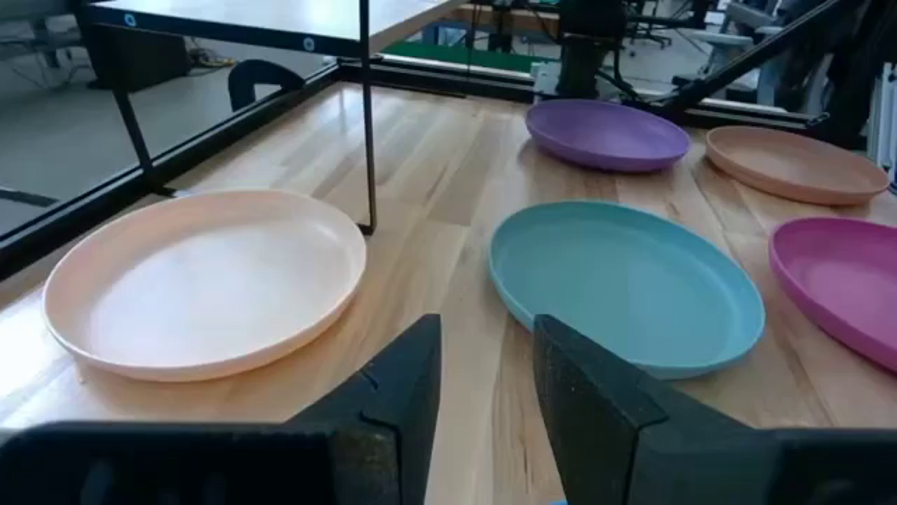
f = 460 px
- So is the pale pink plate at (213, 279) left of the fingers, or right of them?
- I'm going with left.
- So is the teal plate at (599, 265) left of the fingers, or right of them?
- I'm going with right.
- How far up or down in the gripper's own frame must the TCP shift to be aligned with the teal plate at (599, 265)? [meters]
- Move the gripper 0.071 m down.
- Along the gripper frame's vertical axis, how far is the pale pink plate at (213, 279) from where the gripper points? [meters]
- It's 0.064 m down.
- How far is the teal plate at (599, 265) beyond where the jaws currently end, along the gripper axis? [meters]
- The teal plate at (599, 265) is 0.230 m ahead.
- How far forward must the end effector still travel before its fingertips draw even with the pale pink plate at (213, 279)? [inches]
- About 7.3 in, forward only.
